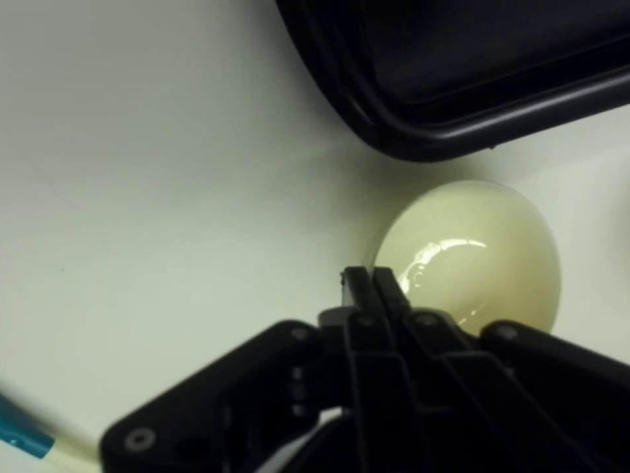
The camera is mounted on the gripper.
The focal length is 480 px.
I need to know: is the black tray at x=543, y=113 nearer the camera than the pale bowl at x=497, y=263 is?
yep
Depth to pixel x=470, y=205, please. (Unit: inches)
7 inches
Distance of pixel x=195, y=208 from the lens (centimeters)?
20 centimeters
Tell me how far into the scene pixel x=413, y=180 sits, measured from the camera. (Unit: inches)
8 inches
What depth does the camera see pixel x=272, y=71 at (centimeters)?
18 centimeters
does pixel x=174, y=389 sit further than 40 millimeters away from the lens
yep
